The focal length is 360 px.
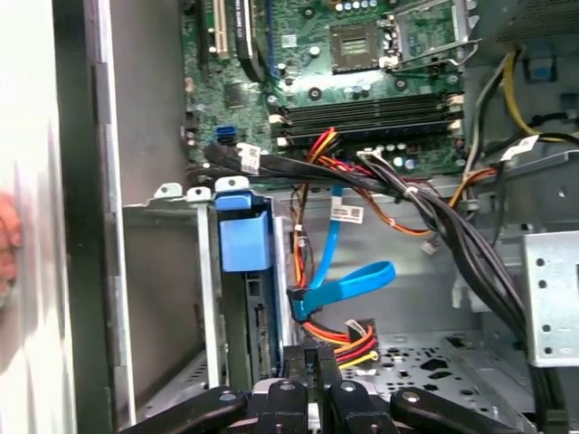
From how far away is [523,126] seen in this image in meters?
0.271

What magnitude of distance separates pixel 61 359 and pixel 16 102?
271 millimetres

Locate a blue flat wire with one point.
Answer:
(349, 284)

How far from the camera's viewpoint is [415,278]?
32.2cm

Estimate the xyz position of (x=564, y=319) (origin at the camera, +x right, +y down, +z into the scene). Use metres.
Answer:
(0.125, 0.045, 0.160)

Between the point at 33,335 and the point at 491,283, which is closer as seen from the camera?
the point at 491,283

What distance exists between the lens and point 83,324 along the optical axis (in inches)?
6.79

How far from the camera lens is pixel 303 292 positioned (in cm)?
23.0

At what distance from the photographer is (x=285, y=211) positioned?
237 mm

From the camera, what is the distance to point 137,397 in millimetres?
208

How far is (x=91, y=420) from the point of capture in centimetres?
17.1

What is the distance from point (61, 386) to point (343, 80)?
407 millimetres

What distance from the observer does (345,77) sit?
0.316 meters

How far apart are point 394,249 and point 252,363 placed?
0.615 feet

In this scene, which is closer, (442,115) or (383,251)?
(442,115)

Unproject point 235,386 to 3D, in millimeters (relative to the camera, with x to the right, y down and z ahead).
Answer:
(-27, 86, 185)

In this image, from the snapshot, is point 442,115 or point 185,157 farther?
point 185,157

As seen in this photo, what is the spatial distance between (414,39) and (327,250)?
0.653 ft
